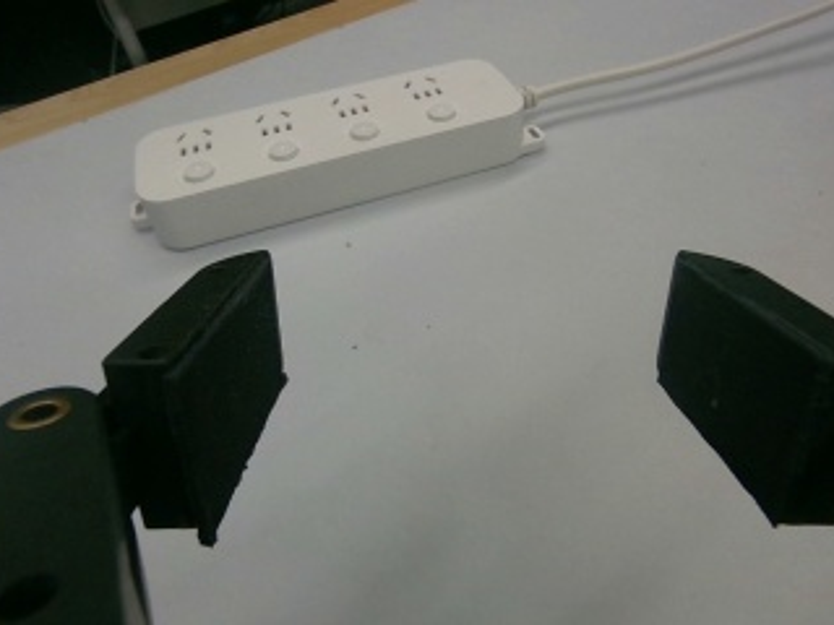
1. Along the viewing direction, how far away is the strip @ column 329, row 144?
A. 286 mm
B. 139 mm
A. 286 mm
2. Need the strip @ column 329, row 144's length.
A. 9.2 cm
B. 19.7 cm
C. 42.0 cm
B. 19.7 cm
